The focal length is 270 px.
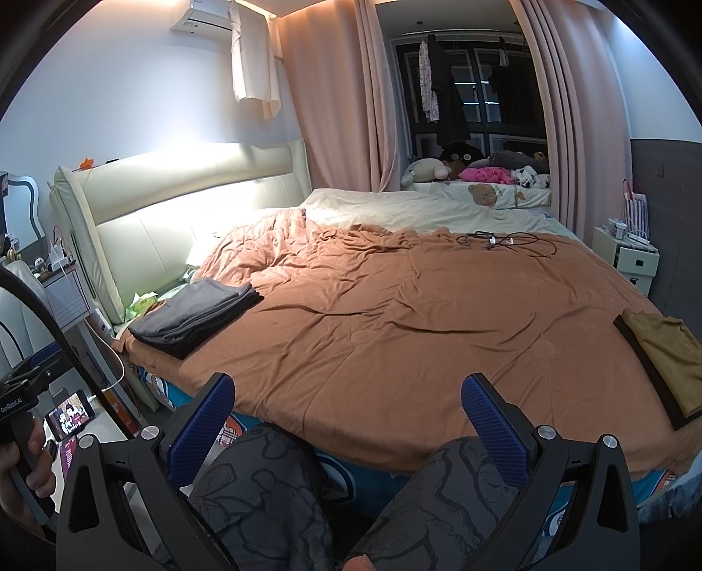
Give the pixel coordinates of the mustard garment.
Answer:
[667, 356]

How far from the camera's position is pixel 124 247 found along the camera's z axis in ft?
3.374

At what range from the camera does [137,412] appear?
2.725 feet

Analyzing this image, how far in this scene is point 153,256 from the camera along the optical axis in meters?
1.184
